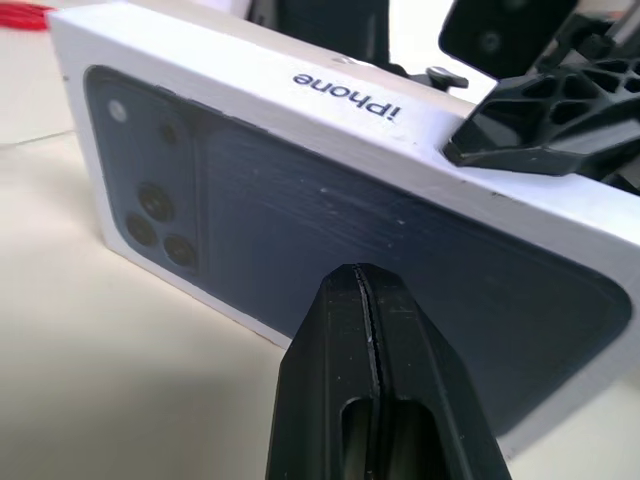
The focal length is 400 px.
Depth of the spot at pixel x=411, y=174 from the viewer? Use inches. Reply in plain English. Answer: Along the camera's viewing axis, the spot at pixel x=411, y=174 is 3 inches out.
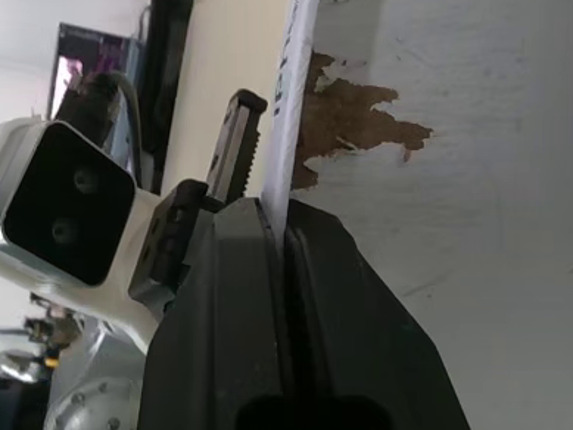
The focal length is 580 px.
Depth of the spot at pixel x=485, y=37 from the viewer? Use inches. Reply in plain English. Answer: Along the camera's viewing axis, the spot at pixel x=485, y=37 is 5 inches out.
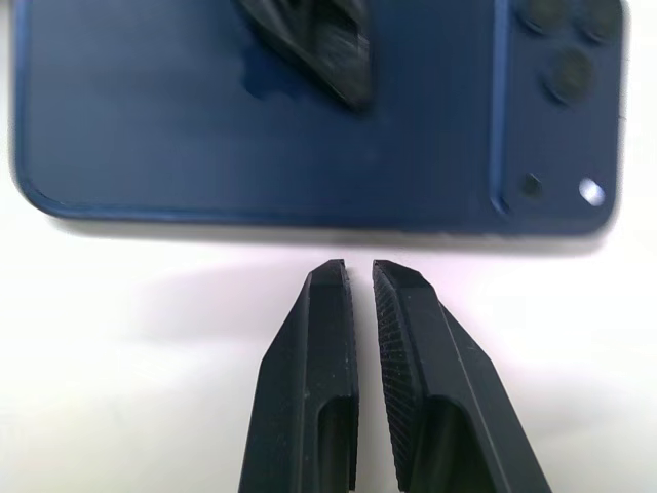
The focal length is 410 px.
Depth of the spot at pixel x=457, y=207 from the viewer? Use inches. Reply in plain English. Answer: Along the camera's viewing axis, the spot at pixel x=457, y=207 is 4 inches out.
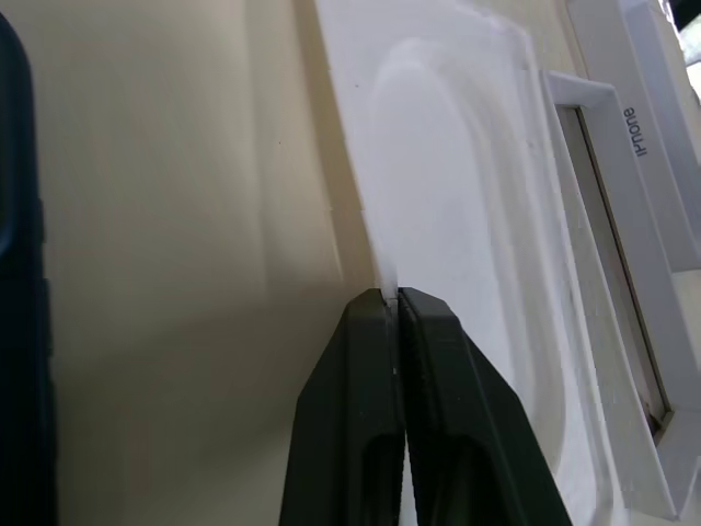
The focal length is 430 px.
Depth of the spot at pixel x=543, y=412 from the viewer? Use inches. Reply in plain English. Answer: Along the camera's viewing axis, the spot at pixel x=543, y=412 is 5 inches out.
